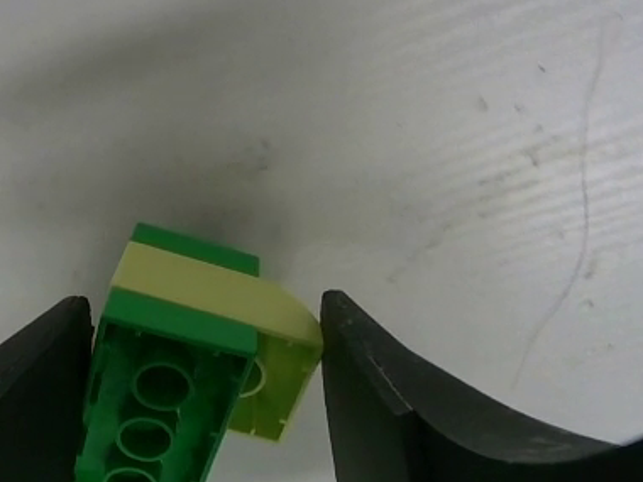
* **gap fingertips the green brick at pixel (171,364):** 1.0 inches.
